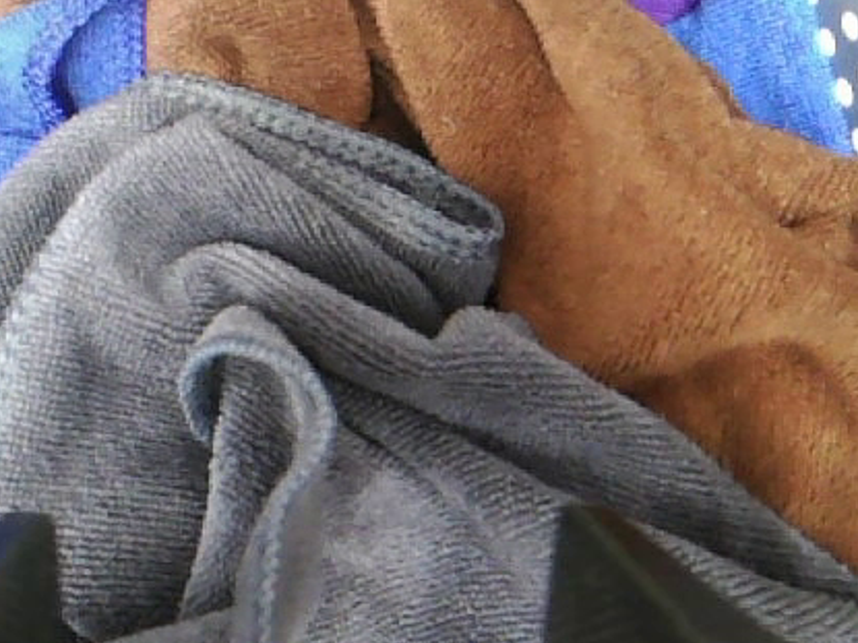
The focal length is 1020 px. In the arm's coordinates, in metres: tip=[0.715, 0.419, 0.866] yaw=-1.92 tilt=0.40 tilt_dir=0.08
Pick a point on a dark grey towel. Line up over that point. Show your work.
Dark grey towel: pixel (311, 482)
Spot straight below the gripper: (299, 582)
Gap right in the image: about 0.001 m
Gap up in the image: about 0.012 m
Image right, in the arm's axes = (cos(yaw), sin(yaw)) = (cos(-1.92), sin(-1.92)) = (-0.342, -0.940)
Image up, in the arm's axes = (-sin(yaw), cos(yaw)) = (0.940, -0.342)
Move = gap right * image right + gap up * image up = 0.001 * (-0.342, -0.940) + 0.012 * (0.940, -0.342) = (0.011, -0.005) m
New position = tip + move = (0.715, 0.419) + (0.011, -0.005) = (0.726, 0.414) m
Length of the move = sqrt(0.011^2 + (-0.005)^2) = 0.012 m
Lined up before moving (within 0.02 m)? 0.012 < 0.02, so yes
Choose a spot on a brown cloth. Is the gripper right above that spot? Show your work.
Brown cloth: pixel (747, 278)
Spot straight below the gripper: (299, 582)
Gap right in the image: about 0.061 m
Gap up in the image: about 0.038 m
Image right, in the arm's axes = (cos(yaw), sin(yaw)) = (cos(-1.92), sin(-1.92)) = (-0.342, -0.940)
Image up, in the arm's axes = (-sin(yaw), cos(yaw)) = (0.940, -0.342)
Move = gap right * image right + gap up * image up = 0.061 * (-0.342, -0.940) + 0.038 * (0.940, -0.342) = (0.015, -0.070) m
New position = tip + move = (0.715, 0.419) + (0.015, -0.070) = (0.730, 0.349) m
Length of the move = sqrt(0.015^2 + (-0.070)^2) = 0.072 m
Lined up (within 0.02 m)? 0.072 >= 0.02, so no
